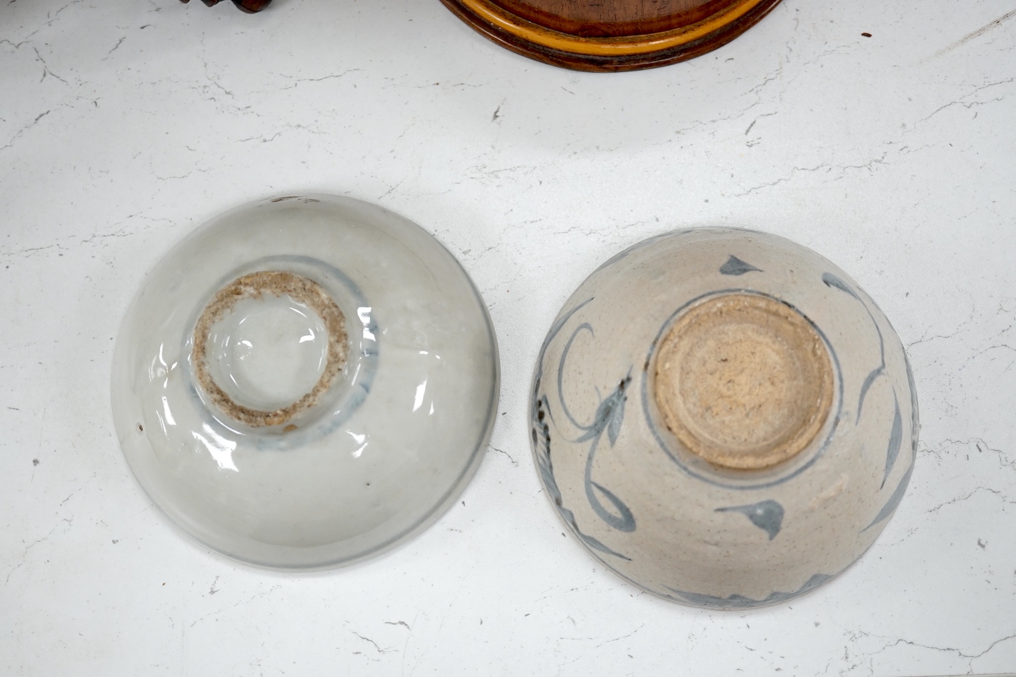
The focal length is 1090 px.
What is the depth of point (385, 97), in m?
0.571
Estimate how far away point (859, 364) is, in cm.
41.5
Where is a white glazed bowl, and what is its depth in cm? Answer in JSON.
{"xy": [723, 417], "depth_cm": 40.3}
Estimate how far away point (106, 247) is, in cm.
57.8
